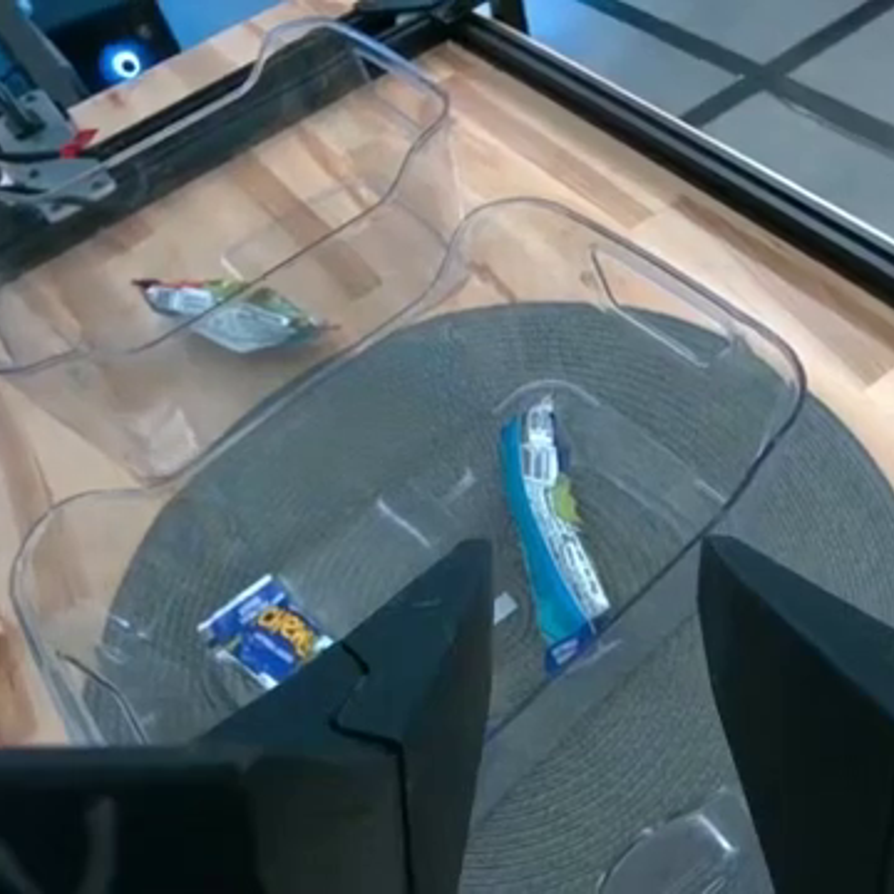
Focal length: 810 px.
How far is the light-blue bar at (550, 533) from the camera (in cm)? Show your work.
Actual size ≈ 2.5 cm
Edges: (520, 542), (578, 526)
Size in the image = √((578 - 520)² + (542 - 526)²) = 60 px
Distance = focal length × actual size / size in the image = 810 × 2.5 / 60 = 33.8 cm
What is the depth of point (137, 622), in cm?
38.2
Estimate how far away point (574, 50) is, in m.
2.183
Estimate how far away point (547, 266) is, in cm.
48.0
